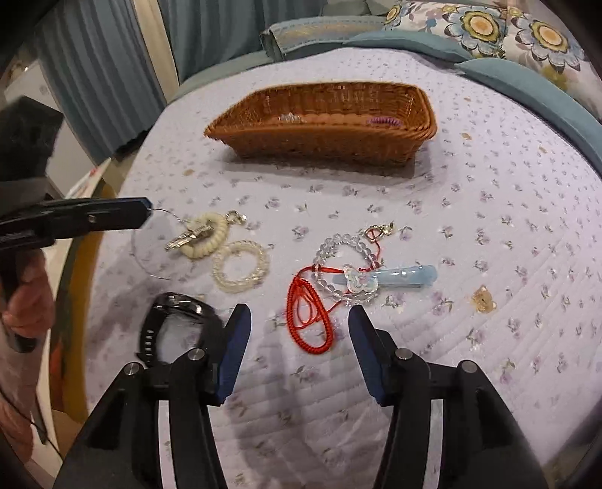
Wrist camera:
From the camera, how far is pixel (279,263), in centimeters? 18.9 cm
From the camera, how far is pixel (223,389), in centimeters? 6.8 cm
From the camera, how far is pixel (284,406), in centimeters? 11.8 cm
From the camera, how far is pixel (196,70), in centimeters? 153.4 cm
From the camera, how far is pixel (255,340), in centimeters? 15.0 cm
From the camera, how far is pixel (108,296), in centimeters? 20.0 cm
